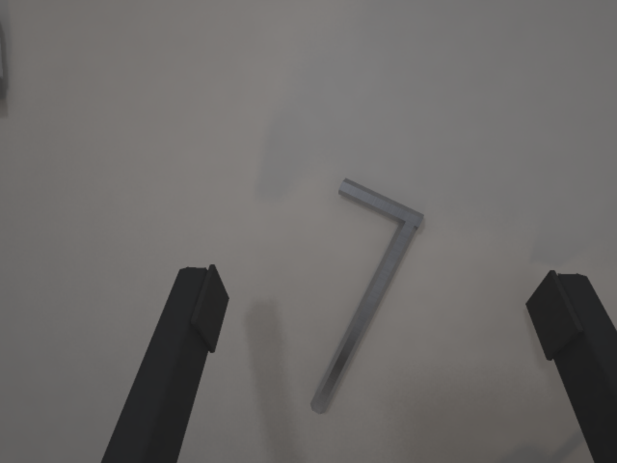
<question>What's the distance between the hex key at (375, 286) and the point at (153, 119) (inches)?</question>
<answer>4.3</answer>
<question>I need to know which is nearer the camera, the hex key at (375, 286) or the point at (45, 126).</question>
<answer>hex key at (375, 286)</answer>
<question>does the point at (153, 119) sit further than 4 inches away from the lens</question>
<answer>Yes.</answer>
